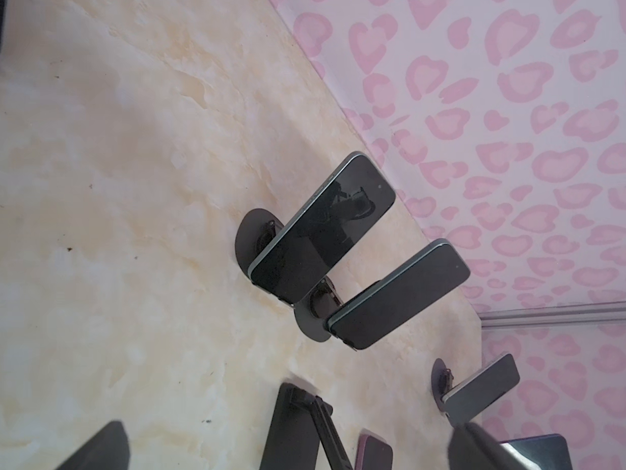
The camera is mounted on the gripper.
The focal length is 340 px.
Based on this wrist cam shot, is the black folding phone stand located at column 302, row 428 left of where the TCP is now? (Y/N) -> N
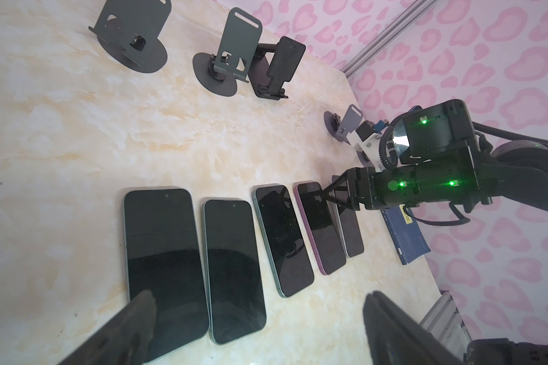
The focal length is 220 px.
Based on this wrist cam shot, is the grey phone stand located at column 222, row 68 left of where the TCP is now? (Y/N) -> Y
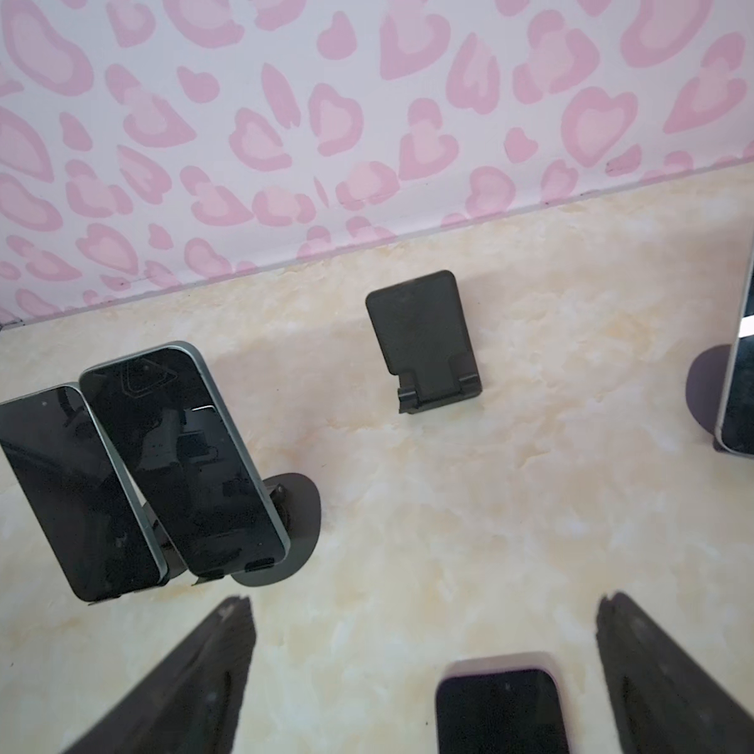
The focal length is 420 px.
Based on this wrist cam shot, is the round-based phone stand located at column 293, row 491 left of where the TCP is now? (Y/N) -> Y
